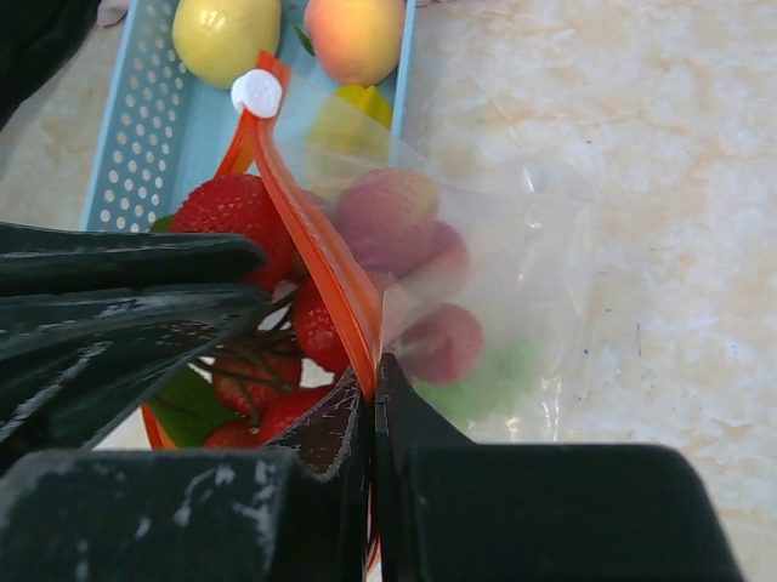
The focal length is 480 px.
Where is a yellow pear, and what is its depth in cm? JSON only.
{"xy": [220, 35], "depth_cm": 35.1}
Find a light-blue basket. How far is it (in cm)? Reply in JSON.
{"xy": [168, 124], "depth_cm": 39.3}
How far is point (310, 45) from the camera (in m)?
0.35
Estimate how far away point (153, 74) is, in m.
0.37
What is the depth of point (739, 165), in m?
0.36
